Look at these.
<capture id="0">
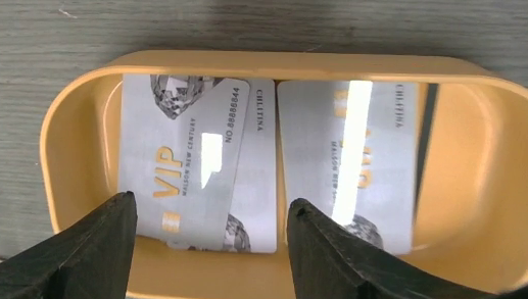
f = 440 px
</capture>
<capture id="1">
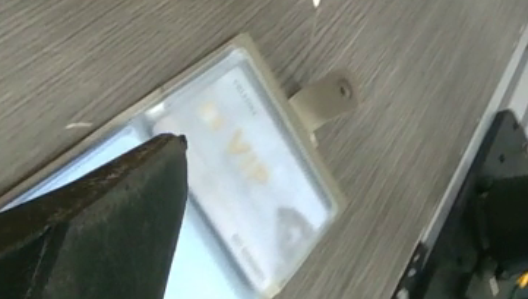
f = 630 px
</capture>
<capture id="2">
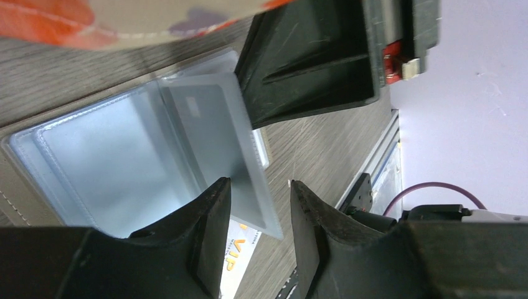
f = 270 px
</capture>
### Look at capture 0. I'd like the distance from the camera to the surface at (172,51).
Looking through the camera, the surface at (172,51) is about 18.1 cm away.

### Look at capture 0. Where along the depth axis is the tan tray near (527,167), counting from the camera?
From where the picture was taken, the tan tray near (527,167) is about 17.4 cm away.

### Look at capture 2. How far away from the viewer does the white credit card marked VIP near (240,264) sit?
The estimated depth of the white credit card marked VIP near (240,264) from the camera is 22.3 cm.

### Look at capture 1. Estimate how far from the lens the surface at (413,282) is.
From the lens, the surface at (413,282) is about 36.2 cm away.

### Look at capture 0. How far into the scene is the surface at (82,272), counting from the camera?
From the lens, the surface at (82,272) is about 8.9 cm away.

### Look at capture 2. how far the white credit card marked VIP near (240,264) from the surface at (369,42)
In the real scene, the white credit card marked VIP near (240,264) and the surface at (369,42) are separated by 19.0 cm, point to point.

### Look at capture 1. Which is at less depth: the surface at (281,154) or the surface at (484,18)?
Between the surface at (484,18) and the surface at (281,154), the nearer to the camera turns out to be the surface at (281,154).

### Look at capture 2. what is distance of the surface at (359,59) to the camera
The camera sees the surface at (359,59) at a depth of 12.0 cm.

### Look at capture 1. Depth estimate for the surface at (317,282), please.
Seen from the camera, the surface at (317,282) lies at a depth of 31.5 cm.

